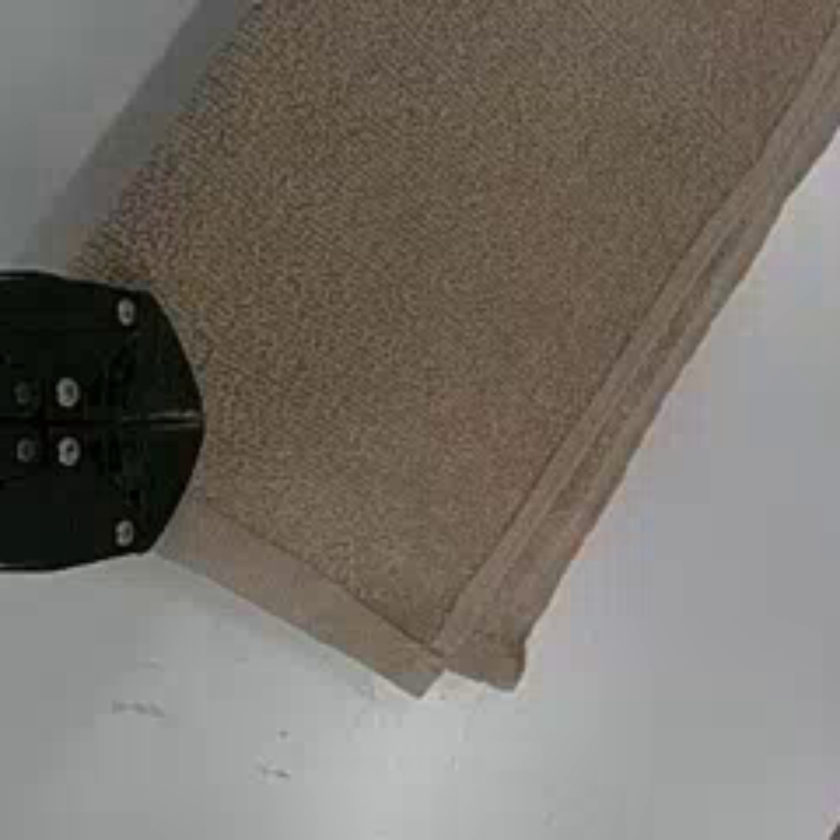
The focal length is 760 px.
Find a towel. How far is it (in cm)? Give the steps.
Position in the image: (456, 316)
Edge pixels: (200, 77), (682, 361)
Apparent size = √((682 - 200)² + (361 - 77)²) = 559 px
Physical size ≈ 16.5 cm
Distance from the camera = focal length × physical size / apparent size = 760 × 16.5 / 559 = 22.4 cm
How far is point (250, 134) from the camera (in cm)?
19.5
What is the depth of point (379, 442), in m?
0.226
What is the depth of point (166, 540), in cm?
20.6
